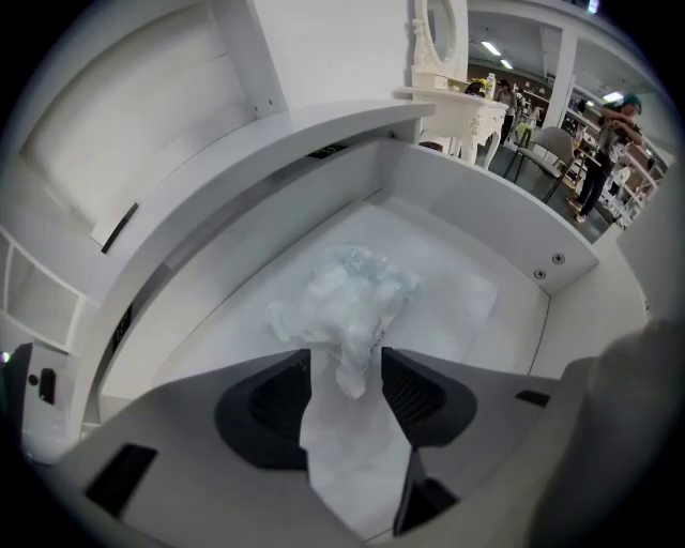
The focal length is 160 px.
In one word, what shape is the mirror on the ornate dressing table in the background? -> Oval
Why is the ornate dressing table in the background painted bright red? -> It isn't red; it's white.
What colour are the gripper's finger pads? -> The gripper's finger pads are black.
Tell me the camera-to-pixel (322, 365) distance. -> 0.117 m
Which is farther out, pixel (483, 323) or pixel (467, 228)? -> pixel (467, 228)
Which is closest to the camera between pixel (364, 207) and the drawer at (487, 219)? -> the drawer at (487, 219)
